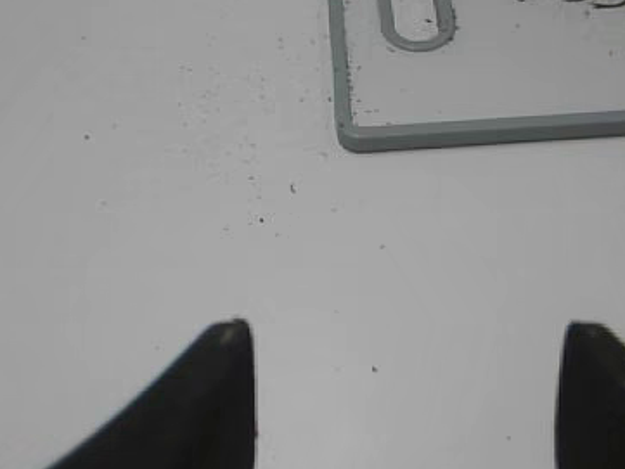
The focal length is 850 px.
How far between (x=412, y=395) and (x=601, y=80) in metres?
0.19

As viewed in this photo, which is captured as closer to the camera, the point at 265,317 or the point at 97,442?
the point at 97,442

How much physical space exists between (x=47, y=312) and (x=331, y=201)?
132 mm

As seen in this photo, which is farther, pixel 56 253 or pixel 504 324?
pixel 56 253

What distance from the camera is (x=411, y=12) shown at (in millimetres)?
455

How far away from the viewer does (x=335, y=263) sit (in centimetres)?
38.1

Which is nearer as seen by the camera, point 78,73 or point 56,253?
point 56,253

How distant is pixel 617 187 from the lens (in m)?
0.39

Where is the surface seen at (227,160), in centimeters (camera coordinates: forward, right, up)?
(41.8, -4.1, 3.6)

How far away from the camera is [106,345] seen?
37.2cm

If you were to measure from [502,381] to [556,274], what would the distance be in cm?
5.6

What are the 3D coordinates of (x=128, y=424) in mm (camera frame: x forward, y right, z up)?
(92, -19, -19)

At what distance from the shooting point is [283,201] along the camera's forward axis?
40.2 centimetres

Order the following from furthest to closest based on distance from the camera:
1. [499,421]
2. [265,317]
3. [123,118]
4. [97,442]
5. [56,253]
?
[123,118] > [56,253] > [265,317] > [499,421] > [97,442]

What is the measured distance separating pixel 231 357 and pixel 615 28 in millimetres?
388

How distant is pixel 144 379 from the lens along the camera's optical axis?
14.25 inches

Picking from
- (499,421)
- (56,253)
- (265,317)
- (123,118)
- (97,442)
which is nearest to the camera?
(97,442)

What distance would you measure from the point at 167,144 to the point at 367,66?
0.358ft

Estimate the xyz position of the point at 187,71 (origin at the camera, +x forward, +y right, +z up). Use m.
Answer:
(0.451, -0.066, 0.086)

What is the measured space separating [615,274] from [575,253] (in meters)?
0.02

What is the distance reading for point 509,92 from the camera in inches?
16.46

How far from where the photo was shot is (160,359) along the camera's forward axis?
1.200 feet

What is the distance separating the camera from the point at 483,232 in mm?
381
